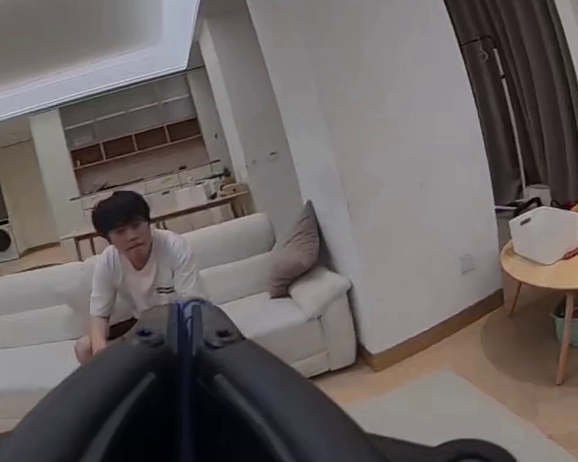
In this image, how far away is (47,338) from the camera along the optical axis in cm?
207.8

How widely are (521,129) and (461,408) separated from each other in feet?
9.565

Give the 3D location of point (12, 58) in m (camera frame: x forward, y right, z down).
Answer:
(3.286, -2.869, -1.744)

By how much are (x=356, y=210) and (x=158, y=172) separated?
155.27 inches

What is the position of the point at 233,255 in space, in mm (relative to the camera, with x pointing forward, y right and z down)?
(2388, -321, 145)

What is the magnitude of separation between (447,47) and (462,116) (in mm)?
330

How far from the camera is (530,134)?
3.020 metres

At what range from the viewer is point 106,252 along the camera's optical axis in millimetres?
1647

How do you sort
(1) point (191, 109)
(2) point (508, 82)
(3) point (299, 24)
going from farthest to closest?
(1) point (191, 109) > (2) point (508, 82) > (3) point (299, 24)

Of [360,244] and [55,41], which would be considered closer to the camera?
[360,244]

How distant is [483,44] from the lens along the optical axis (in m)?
2.993

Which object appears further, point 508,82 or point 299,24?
point 508,82

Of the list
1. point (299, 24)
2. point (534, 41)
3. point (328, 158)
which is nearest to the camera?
point (299, 24)

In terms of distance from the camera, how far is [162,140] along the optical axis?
5026mm

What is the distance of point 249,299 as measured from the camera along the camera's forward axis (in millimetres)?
2266

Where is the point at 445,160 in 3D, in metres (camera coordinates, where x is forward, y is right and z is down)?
(1.840, 0.744, -0.294)

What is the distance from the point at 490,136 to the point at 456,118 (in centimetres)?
189.2

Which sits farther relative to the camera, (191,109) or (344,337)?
(191,109)

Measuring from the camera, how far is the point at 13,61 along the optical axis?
10.962 feet

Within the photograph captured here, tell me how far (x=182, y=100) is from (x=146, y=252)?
3.964 m

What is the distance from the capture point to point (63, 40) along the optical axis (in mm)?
3312

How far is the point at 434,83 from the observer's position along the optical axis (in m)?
1.764

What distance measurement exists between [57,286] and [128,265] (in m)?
0.813
